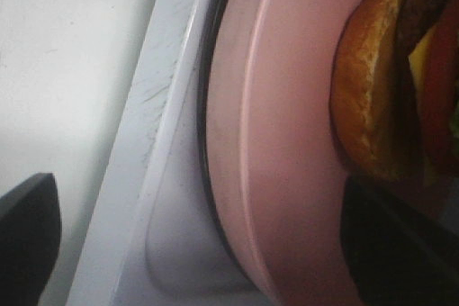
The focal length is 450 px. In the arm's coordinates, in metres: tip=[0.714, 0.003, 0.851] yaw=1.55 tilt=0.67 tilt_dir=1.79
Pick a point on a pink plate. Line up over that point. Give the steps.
Pink plate: pixel (274, 116)
Spot straight below the gripper: (61, 123)
Gap right in the picture ≈ 0.079 m
Gap up in the picture ≈ 0.002 m
Picture right, in the arm's axes = (cos(yaw), sin(yaw)) = (cos(1.55), sin(1.55)) = (0.021, 1.000)
Picture up, in the arm's axes = (-sin(yaw), cos(yaw)) = (-1.000, 0.021)
Move = gap right × picture right + gap up × picture up = 0.079 × (0.021, 1.000) + 0.002 × (-1.000, 0.021) = (0.000, 0.079) m
Goal = tip + move = (0.714, 0.003) + (0.000, 0.079) = (0.714, 0.082) m
Distance to move = √(0.000² + 0.079²) = 0.079 m
Lined up before the move (within 0.02 m)? 0.079 ≥ 0.02, so no
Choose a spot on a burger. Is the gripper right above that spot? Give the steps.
Burger: pixel (403, 69)
Spot straight below the gripper: (61, 123)
Gap right in the picture ≈ 0.125 m
Gap up in the picture ≈ 0.023 m
Picture right, in the arm's axes = (cos(yaw), sin(yaw)) = (cos(1.55), sin(1.55)) = (0.021, 1.000)
Picture up, in the arm's axes = (-sin(yaw), cos(yaw)) = (-1.000, 0.021)
Move = gap right × picture right + gap up × picture up = 0.125 × (0.021, 1.000) + 0.023 × (-1.000, 0.021) = (-0.020, 0.125) m
Goal = tip + move = (0.714, 0.003) + (-0.020, 0.125) = (0.694, 0.128) m
Distance to move = √((-0.020)² + 0.125²) = 0.127 m
Lined up (within 0.02 m)? 0.127 ≥ 0.02, so no
